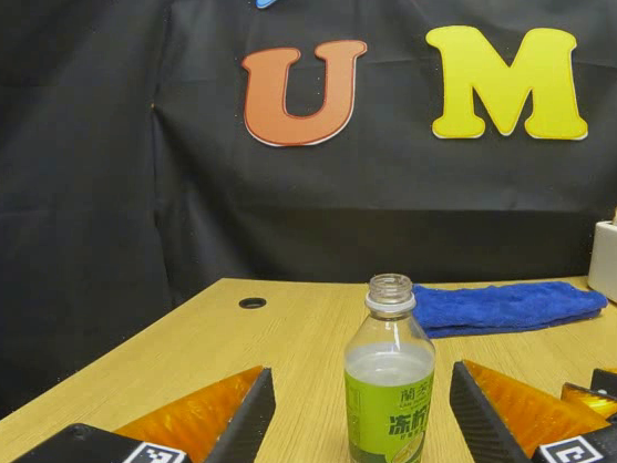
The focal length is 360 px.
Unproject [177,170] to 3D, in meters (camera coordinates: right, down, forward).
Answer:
(-0.329, -0.170, 0.829)

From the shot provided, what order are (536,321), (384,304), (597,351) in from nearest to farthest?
(384,304), (597,351), (536,321)

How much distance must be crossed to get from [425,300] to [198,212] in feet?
1.867

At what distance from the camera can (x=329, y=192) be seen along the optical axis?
0.733 meters

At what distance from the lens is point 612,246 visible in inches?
18.40

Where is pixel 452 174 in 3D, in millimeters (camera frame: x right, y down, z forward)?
(283, -130, 652)

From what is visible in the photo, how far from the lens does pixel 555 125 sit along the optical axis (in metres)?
0.563

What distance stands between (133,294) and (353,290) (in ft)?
1.713

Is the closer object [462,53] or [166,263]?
[462,53]

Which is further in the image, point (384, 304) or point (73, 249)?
point (73, 249)

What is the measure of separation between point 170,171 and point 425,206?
1.997 feet

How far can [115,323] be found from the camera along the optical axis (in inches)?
28.50

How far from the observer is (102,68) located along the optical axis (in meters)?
0.667

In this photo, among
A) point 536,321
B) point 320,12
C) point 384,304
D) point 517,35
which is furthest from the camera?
point 320,12

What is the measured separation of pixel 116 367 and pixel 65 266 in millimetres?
375

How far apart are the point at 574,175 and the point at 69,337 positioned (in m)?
1.147

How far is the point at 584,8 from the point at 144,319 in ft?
4.483

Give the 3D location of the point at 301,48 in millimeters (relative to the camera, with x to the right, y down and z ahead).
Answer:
(-30, -480, 722)

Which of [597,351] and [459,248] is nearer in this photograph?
[597,351]

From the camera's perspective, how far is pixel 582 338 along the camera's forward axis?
0.370 meters

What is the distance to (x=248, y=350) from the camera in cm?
46.3

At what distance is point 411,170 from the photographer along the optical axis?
2.221 ft

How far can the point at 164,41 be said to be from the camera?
2.631 feet
